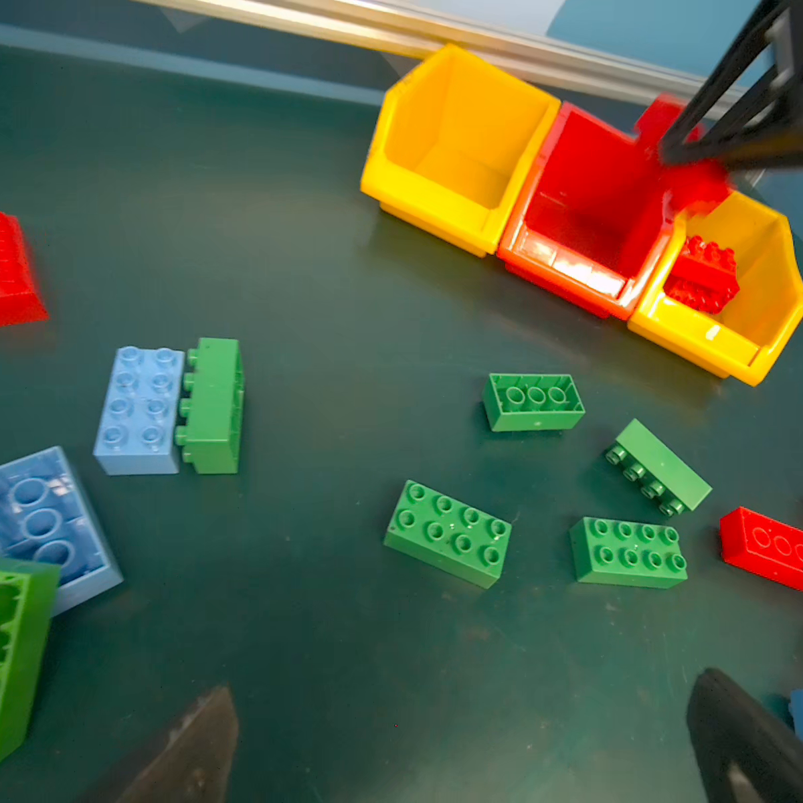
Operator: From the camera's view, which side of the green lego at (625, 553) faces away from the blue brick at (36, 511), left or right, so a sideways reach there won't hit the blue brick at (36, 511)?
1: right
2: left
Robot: 1
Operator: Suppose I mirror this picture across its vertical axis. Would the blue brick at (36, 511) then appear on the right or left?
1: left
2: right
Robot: 2
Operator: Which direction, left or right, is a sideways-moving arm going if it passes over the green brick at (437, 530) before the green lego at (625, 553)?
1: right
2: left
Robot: 1
